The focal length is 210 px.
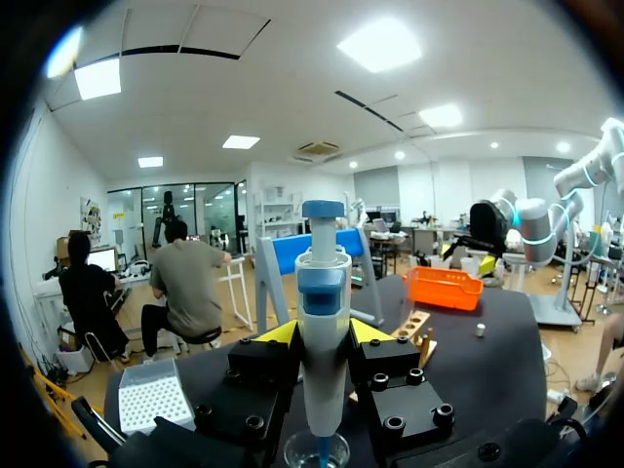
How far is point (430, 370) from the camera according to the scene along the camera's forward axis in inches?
12.57

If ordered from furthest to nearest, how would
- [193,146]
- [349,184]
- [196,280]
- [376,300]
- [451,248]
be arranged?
[349,184], [193,146], [196,280], [376,300], [451,248]

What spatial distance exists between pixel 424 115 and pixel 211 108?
3.042 meters

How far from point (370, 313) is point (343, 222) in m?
2.669

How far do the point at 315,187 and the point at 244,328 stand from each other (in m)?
4.577

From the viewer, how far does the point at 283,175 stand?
5.084 m

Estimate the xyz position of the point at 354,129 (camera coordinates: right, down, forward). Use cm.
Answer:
(56.1, -203.6, 323.3)

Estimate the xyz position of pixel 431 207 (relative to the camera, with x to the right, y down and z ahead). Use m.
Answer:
(2.893, -0.988, 4.921)

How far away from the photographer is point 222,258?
1.382 meters

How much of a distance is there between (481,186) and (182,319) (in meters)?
5.748

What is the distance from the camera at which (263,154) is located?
4.260 m

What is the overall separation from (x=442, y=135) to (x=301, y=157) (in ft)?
10.558

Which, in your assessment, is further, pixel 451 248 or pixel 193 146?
pixel 193 146

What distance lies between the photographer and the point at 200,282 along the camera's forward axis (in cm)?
116.1

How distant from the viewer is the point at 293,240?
404 millimetres

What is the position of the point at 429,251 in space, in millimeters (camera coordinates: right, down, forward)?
(2131, 135, 3754)

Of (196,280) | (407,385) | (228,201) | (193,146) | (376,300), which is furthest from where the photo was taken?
(228,201)

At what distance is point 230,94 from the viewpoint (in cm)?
179.9

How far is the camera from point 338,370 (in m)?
0.088

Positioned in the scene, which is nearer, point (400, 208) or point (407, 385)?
point (407, 385)

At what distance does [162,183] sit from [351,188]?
5.757 m

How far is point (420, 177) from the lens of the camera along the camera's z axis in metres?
5.002
